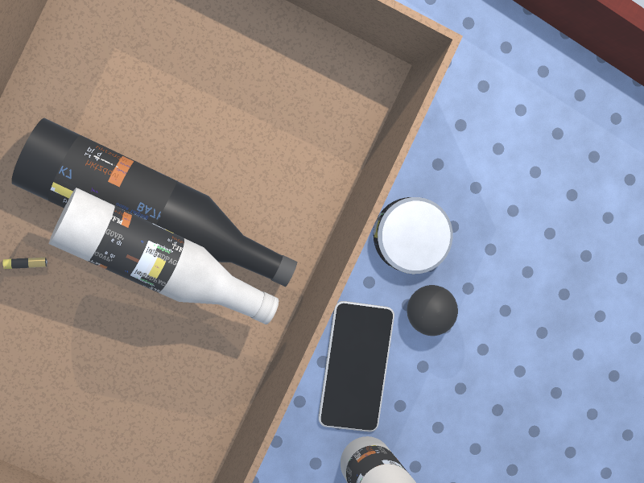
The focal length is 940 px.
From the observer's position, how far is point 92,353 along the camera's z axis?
102.4cm

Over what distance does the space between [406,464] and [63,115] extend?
0.547m

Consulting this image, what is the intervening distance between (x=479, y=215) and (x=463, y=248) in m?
0.042

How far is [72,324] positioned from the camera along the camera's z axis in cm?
102.0

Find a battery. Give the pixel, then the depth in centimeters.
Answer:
(24,262), 100.0 centimeters

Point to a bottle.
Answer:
(138, 194)

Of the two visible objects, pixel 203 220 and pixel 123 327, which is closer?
pixel 203 220

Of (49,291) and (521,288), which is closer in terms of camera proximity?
(49,291)

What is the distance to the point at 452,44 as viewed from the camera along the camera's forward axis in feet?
2.935

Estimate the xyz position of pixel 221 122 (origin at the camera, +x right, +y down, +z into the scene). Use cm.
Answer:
(-11.0, -13.0, 103.3)

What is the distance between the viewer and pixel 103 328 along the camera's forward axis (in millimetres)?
1024

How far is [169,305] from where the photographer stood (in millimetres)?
1033

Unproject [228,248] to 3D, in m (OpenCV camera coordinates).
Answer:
(-0.098, 0.007, 0.982)

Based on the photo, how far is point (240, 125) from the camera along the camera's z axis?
1036 millimetres

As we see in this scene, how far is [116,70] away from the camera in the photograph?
1015 millimetres

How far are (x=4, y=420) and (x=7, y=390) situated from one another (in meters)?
0.033

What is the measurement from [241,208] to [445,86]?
27.0cm

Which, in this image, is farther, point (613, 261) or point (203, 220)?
point (613, 261)

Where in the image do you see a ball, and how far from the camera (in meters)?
(432, 310), 1.020 meters

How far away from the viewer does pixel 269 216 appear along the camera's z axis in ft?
3.427
